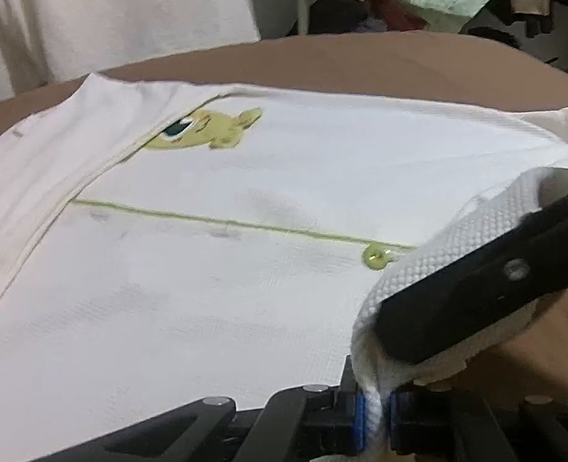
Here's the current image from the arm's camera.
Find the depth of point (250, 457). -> 0.074 m
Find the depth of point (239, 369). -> 0.237 m
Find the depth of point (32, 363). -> 0.241 m
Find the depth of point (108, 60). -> 0.884 m
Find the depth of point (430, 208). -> 0.367 m
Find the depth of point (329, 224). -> 0.349 m
